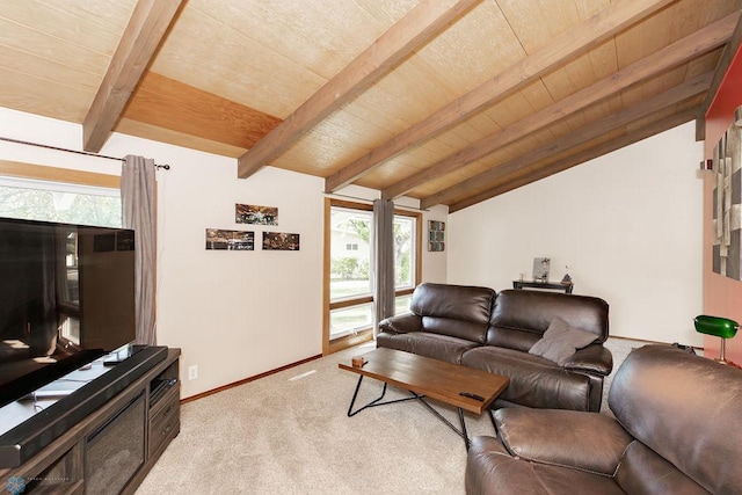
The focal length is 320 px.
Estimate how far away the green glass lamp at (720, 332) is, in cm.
155.6
